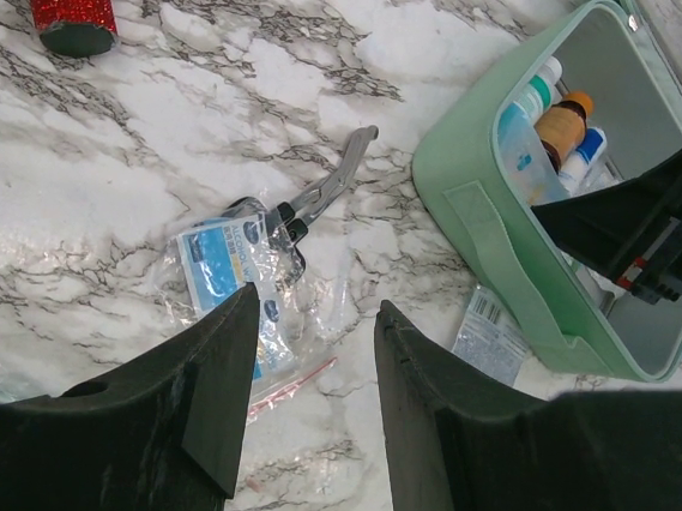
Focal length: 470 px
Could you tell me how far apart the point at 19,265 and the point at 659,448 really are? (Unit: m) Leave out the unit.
0.279
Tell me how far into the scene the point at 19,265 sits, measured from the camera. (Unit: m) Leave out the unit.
0.238
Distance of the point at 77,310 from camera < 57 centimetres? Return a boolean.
True
